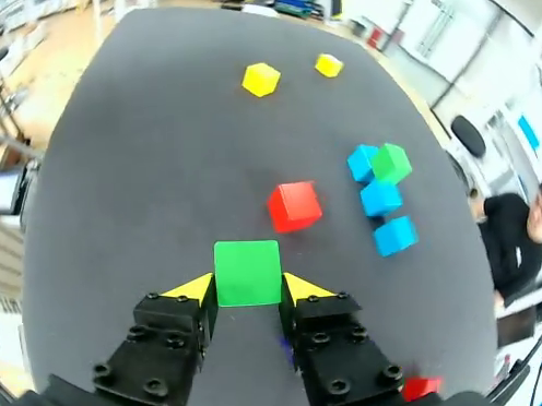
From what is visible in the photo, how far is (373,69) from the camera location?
1.533 feet

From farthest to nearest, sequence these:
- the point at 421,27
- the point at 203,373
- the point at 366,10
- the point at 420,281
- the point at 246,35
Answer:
the point at 366,10, the point at 421,27, the point at 246,35, the point at 420,281, the point at 203,373

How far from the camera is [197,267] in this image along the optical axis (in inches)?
6.10

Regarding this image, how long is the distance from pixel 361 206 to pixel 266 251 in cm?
16.4

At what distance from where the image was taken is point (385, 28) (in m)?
3.112

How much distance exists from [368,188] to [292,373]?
0.190 meters

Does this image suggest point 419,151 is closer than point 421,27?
Yes

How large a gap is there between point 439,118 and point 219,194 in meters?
3.750

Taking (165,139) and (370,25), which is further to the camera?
(370,25)

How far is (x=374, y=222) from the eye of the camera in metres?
0.227

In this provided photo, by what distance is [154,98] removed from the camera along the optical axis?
21.2 centimetres

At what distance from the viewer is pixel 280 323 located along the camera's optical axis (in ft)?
0.508

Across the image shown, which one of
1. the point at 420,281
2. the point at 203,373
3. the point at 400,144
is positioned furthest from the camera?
the point at 400,144

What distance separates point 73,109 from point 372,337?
15.18 inches

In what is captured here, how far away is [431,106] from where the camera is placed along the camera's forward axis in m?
2.714

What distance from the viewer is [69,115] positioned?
0.167 m

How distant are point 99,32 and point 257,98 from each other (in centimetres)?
266.1

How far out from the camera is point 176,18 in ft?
1.077

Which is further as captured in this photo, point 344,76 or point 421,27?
point 421,27

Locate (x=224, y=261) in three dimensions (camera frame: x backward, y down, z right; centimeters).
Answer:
(-9.4, 2.5, -1.9)

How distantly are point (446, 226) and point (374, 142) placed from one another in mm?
172

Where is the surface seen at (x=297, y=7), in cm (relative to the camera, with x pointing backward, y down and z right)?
(-270.6, -314.3, 49.5)

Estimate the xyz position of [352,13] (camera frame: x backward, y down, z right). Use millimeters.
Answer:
(-3197, -3700, 1694)
